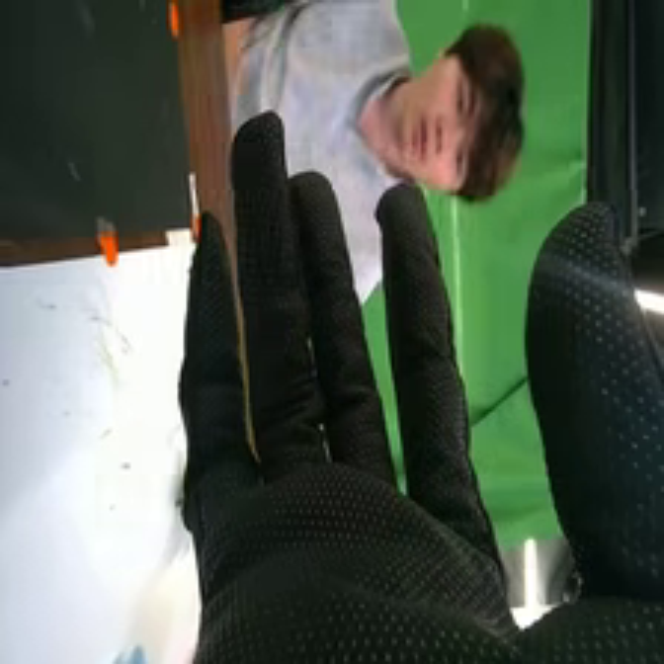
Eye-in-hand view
Relative to the camera, the spot at pixel (540,499) sits at a depth of 1.70 m.
Looking through the camera, the spot at pixel (499,360) is about 1.64 m away.
The spot at pixel (466,321) is at a depth of 1.61 m.
The spot at pixel (134,117) sits 0.27 m from the camera.
